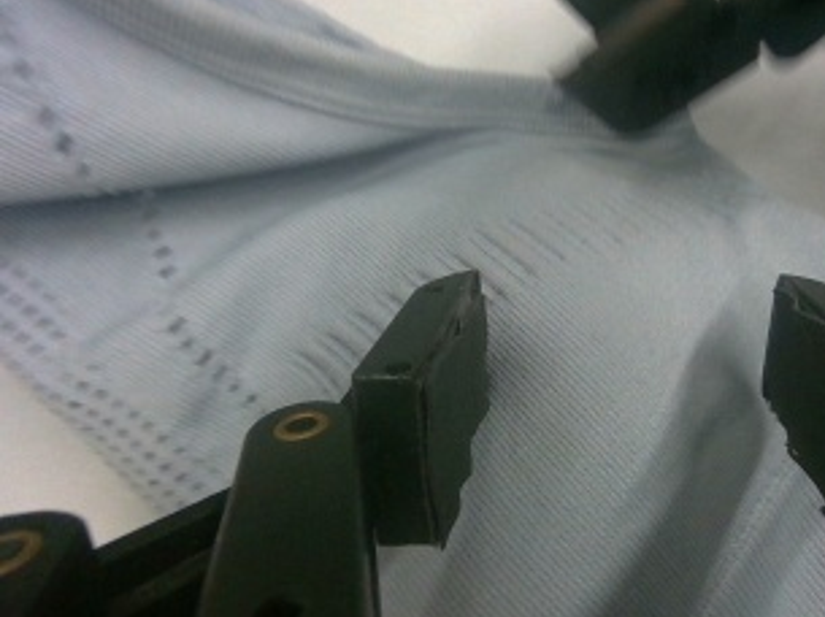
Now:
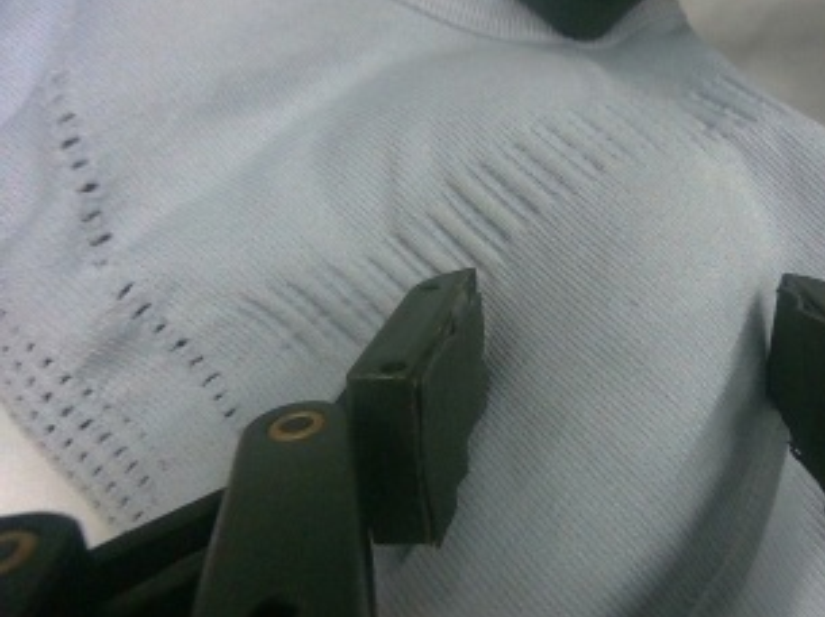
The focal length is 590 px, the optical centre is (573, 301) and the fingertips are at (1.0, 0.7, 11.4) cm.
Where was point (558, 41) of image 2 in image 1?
[584, 136]
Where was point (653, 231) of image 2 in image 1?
[661, 280]
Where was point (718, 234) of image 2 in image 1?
[719, 285]
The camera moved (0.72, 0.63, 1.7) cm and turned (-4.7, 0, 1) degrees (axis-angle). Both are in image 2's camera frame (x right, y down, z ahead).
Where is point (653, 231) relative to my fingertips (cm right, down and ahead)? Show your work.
In image 1: (661, 280)
Lens distortion: small
With the camera's turn undone = (661, 280) rotated by (4.7, 0, -1) degrees = (661, 230)
Disparity in x = 661 − 653 = 8 px, too small to triangulate
Depth by eye ≈ 10.9 cm
Right of the camera = (x − centre x) × depth ÷ focal length = (653 − 573) × 10.9 ÷ 590 = 1.5 cm
Down from the camera = (y − centre y) × depth ÷ focal length = (231 − 301) × 10.9 ÷ 590 = -1.3 cm
From the fingertips = (right, down, depth) − fingertips = (1.5, -1.3, 10.9) − (1.0, 0.7, 11.4) = (0.5, -2.0, -0.5) cm
Would the fingertips close on that exact spot? no
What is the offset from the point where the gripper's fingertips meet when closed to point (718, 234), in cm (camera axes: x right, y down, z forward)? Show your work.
In image 1: (719, 285)
Lens distortion: small
With the camera's turn undone = (719, 285) rotated by (4.7, 0, -1) degrees = (719, 234)
Disparity in x = 719 − 718 = 1 px, too small to triangulate
Depth by eye ≈ 11.2 cm
Right of the camera = (x − centre x) × depth ÷ focal length = (718 − 573) × 11.2 ÷ 590 = 2.8 cm
Down from the camera = (y − centre y) × depth ÷ focal length = (234 − 301) × 11.2 ÷ 590 = -1.3 cm
From the fingertips = (right, down, depth) − fingertips = (2.8, -1.3, 11.2) − (1.0, 0.7, 11.4) = (1.8, -2.0, -0.2) cm
Would the fingertips close on that exact spot? no
